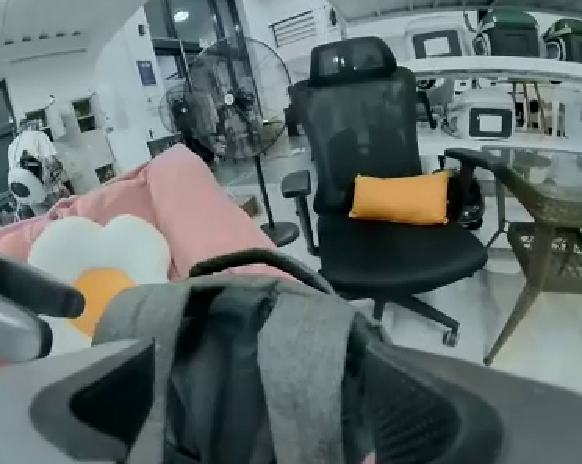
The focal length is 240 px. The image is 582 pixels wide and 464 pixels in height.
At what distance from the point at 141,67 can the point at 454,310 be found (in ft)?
16.40

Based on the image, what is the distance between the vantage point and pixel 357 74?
86.2 centimetres

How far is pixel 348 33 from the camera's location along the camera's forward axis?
1.33 meters

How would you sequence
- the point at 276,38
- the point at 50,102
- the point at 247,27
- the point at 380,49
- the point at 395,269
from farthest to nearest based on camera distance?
1. the point at 276,38
2. the point at 247,27
3. the point at 50,102
4. the point at 380,49
5. the point at 395,269

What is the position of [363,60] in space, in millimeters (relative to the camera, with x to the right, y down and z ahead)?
(312, -687, 827)

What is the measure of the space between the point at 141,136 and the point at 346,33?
2.97 meters

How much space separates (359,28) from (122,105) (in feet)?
11.55

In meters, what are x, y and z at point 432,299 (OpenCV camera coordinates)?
(0.705, 0.328, 1.089)

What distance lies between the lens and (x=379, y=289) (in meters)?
0.65

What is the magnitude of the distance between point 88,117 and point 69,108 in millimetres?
311

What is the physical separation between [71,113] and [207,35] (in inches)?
167.17

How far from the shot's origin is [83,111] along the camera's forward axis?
2139mm

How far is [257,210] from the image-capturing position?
2.34m

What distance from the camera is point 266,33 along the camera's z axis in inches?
233.46

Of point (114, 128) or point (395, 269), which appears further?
point (114, 128)

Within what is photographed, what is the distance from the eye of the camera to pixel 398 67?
838 millimetres

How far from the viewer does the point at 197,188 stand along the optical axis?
0.45 m

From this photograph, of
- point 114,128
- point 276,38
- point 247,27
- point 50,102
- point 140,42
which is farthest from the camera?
point 276,38

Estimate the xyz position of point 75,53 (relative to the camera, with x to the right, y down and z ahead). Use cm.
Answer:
(-297.5, -260.5, 204.2)

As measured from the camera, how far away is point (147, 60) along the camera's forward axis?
311.2 cm

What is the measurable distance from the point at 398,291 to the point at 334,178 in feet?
1.75

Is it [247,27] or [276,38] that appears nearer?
[247,27]

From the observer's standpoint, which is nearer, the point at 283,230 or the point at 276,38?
the point at 283,230
